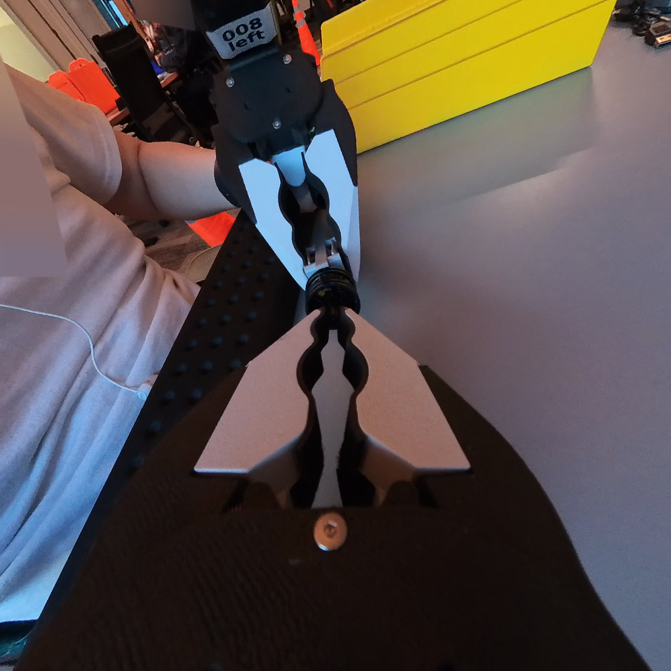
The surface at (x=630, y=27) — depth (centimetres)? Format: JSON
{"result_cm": 31.6}
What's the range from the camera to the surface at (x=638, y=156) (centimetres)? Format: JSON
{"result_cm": 20.7}
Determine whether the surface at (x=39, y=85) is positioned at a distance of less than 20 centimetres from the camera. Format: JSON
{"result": false}
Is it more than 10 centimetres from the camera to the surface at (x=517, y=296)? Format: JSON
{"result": true}
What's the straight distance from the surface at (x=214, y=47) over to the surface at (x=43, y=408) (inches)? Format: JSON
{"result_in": 10.0}
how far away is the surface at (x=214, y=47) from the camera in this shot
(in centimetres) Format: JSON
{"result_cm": 17.0}
